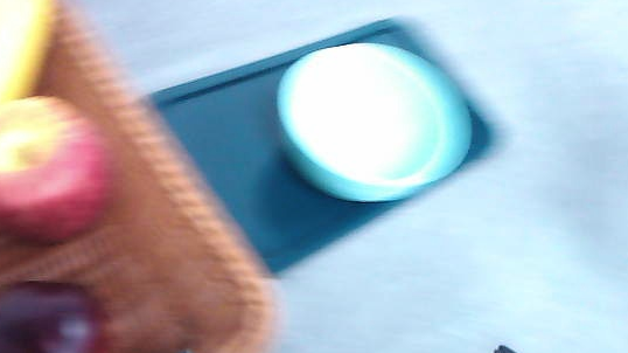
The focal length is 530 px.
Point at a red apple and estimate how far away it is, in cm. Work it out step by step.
Position in the image: (37, 159)
Opposite edges: (37, 97), (37, 240)
Span in pixels = 240 − 97 = 143 px
Real span ≈ 7.3 cm
Distance = focal length × real span / span in pixels = 530 × 7.3 / 143 = 27.1 cm
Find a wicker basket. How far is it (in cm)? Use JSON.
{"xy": [172, 270], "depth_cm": 30.6}
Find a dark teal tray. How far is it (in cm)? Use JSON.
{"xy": [222, 113], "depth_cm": 39.7}
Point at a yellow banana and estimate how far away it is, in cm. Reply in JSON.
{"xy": [8, 5], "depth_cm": 29.5}
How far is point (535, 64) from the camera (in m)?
0.538
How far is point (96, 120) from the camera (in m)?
0.315
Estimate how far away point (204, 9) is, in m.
0.443
